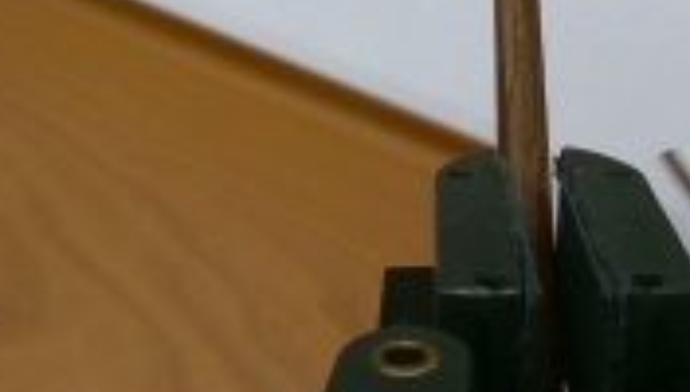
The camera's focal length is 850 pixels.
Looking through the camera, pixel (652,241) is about 83 millimetres away.
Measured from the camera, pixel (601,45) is 342 millimetres away.
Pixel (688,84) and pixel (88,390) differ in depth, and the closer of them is pixel (88,390).
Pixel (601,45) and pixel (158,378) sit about 214 millimetres from each other.
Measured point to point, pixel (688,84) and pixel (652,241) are 267 millimetres apart.
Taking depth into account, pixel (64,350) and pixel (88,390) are 17 millimetres apart.
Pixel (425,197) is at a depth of 295 millimetres.
